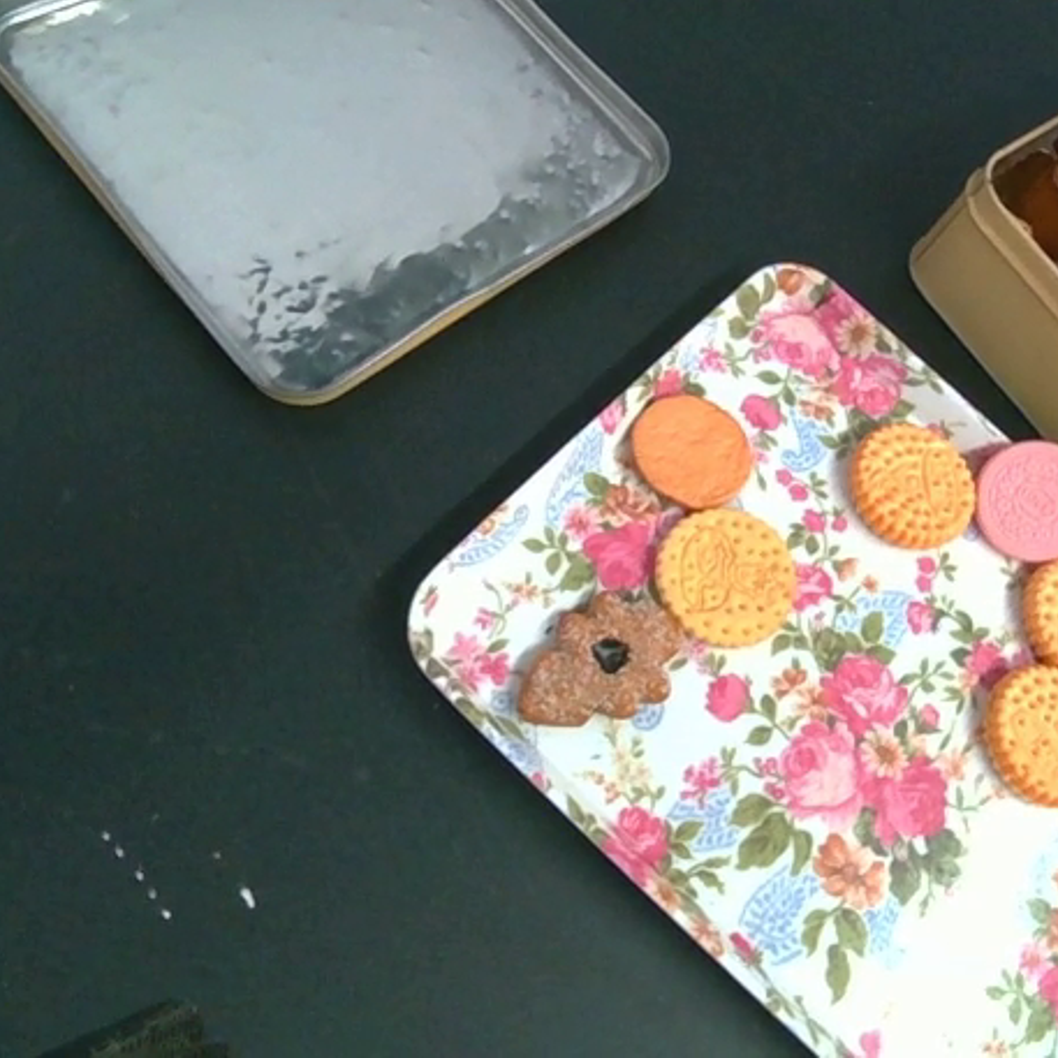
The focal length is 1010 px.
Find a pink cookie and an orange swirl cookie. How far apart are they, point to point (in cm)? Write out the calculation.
Pink cookie: pixel (1033, 485), depth ≈ 37.1 cm
Orange swirl cookie: pixel (910, 468), depth ≈ 36.4 cm
Offset across the image ≈ 4.8 cm
Depth offset = 37.1 - 36.4 = 0.7 cm
Total distance = √(offset across the image² + depth offset²) = √(4.8² + 0.7²) = 4.9 cm
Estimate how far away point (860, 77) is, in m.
0.450
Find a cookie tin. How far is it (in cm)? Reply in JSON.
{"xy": [329, 119], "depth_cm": 36.6}
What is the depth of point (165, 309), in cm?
32.8
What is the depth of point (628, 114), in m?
0.396
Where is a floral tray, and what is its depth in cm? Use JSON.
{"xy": [795, 802], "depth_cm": 31.9}
